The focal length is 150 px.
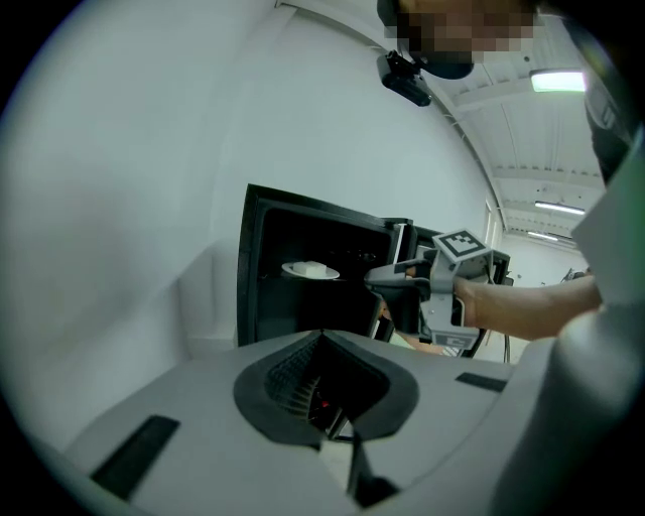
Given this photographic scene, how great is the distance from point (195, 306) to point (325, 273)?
0.702 meters

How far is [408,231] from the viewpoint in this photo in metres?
0.340

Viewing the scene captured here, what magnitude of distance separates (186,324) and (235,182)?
0.747 meters

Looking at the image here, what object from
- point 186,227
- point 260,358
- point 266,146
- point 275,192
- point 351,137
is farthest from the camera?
point 351,137

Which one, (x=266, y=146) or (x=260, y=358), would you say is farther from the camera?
(x=266, y=146)

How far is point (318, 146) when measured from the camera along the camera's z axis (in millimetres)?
726

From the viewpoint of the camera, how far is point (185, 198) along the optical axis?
0.511 metres

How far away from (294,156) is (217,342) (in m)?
1.054

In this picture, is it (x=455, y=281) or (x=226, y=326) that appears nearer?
(x=455, y=281)

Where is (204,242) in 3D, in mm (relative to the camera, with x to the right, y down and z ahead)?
(-540, -69, 587)

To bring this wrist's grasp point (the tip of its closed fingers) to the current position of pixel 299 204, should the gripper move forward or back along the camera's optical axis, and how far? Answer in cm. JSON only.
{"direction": "forward", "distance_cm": 16.0}

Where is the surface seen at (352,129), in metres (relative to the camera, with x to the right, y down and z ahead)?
(0.182, -0.805, 0.782)

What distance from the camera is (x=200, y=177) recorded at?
52.2 cm

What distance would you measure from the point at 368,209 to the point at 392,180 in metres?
0.321

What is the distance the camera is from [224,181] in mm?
577

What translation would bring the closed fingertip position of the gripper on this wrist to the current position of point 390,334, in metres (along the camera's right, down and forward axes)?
(0.183, 0.164, 0.275)

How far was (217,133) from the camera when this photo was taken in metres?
0.503

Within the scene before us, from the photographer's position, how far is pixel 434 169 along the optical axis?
1175 mm

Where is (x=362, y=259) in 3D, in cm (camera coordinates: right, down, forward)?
(11.4, 0.6, 43.6)

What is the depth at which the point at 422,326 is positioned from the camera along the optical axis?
183 millimetres

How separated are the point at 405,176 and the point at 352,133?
538 millimetres

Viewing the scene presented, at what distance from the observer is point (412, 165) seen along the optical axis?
1037mm

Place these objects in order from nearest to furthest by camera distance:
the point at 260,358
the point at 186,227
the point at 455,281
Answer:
the point at 260,358 < the point at 455,281 < the point at 186,227

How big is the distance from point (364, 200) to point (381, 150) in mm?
409

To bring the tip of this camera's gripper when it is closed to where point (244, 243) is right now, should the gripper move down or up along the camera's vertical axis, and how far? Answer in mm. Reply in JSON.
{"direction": "up", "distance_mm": 78}

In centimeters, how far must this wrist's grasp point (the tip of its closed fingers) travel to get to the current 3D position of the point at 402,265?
16.9

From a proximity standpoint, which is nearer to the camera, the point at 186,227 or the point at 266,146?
the point at 186,227
